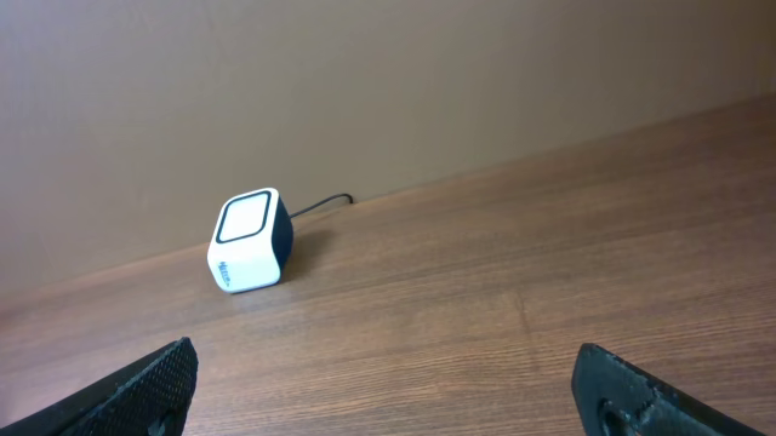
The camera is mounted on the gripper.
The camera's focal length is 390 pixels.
With respect to the gripper tips, the lateral displacement of the scanner at (252,240) is 6.4 inches to the left.
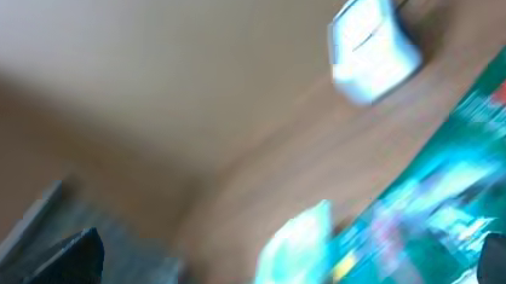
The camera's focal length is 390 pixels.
With respect to the gripper tips, the lateral displacement of the scanner at (373,42) is 3.7 inches to the right.
